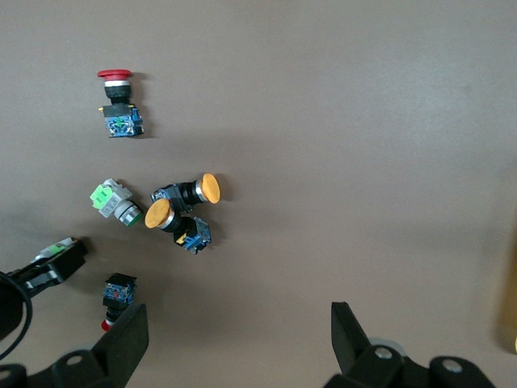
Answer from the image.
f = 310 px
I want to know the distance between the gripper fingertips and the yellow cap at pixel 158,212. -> 22.3 centimeters
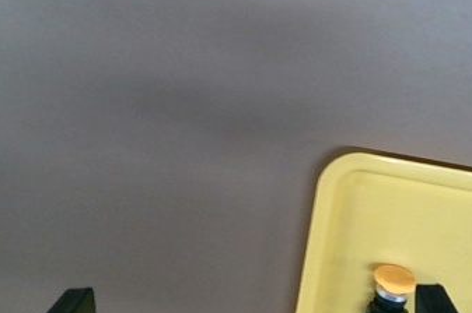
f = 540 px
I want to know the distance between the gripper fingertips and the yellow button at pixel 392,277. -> 34.5 centimeters
